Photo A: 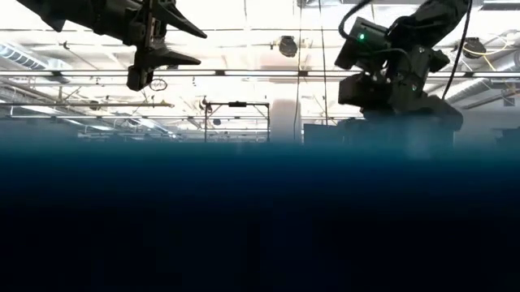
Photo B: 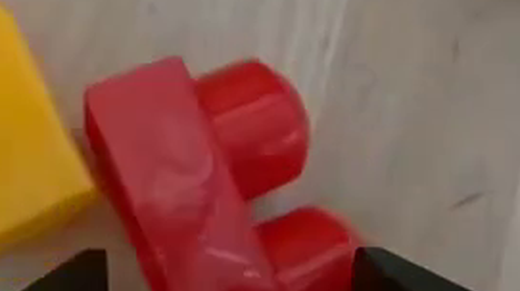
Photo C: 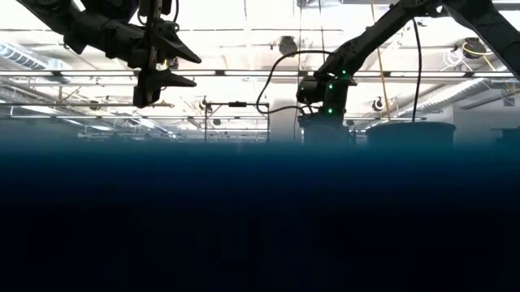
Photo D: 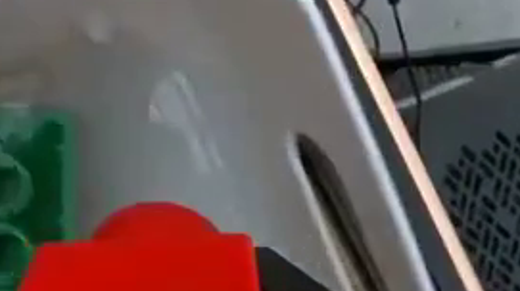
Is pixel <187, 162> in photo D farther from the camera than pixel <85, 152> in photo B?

Yep.

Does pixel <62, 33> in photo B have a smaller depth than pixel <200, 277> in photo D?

Nope.

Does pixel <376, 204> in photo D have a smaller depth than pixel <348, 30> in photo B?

Yep.

